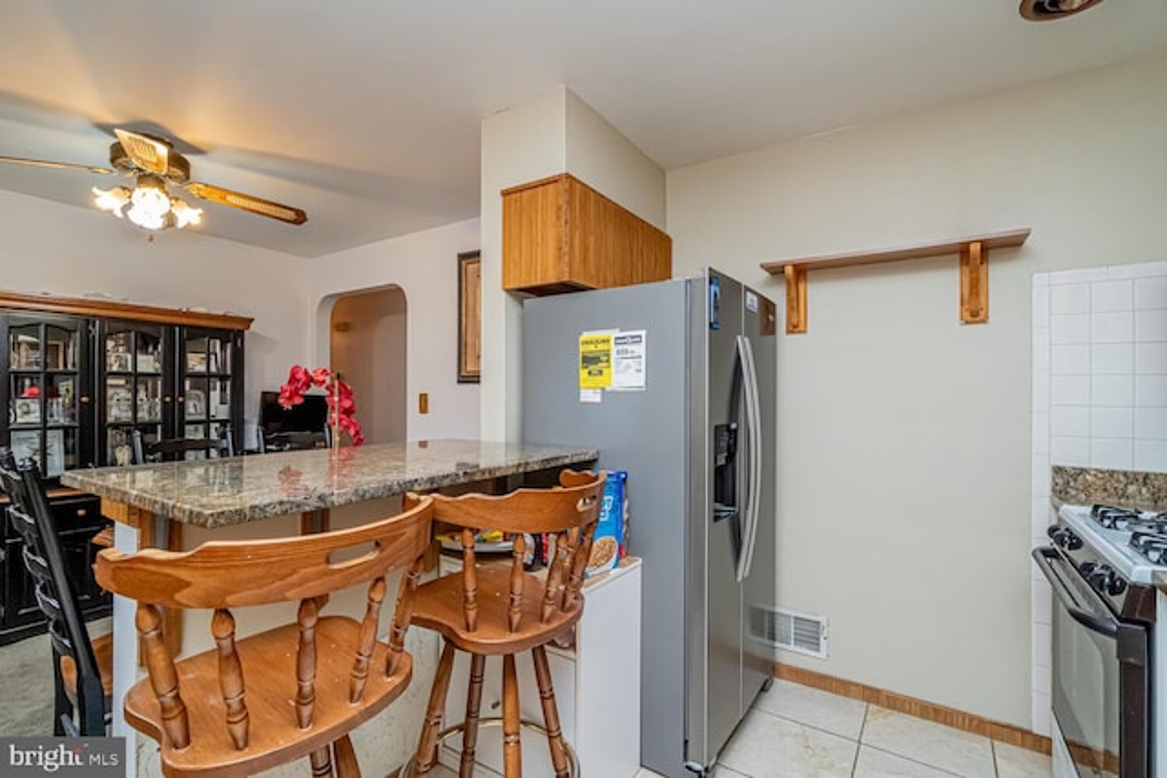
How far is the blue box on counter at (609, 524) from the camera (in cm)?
180.0
